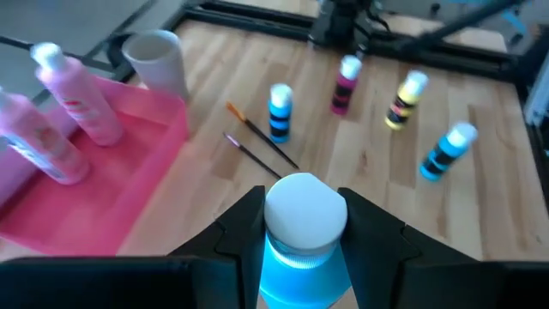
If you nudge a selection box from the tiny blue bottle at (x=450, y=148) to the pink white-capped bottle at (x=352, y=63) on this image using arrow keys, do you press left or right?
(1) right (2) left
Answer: 2
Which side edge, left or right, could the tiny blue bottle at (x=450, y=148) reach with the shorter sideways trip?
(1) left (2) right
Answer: 2
